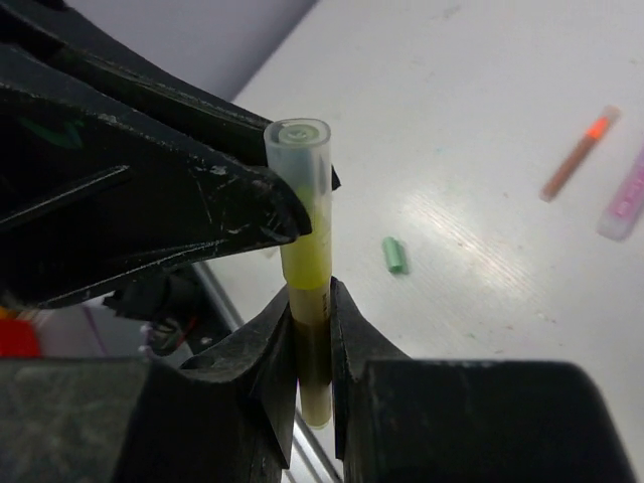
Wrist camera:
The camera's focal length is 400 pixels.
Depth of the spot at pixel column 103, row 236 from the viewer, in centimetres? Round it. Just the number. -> 9
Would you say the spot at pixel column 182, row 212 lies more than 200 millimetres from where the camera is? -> no
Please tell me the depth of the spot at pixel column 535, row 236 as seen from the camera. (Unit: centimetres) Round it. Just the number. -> 42
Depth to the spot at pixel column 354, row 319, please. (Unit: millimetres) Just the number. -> 102
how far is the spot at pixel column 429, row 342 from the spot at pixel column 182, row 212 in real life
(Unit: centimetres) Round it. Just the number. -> 40
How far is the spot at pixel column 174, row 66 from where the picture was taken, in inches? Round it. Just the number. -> 27
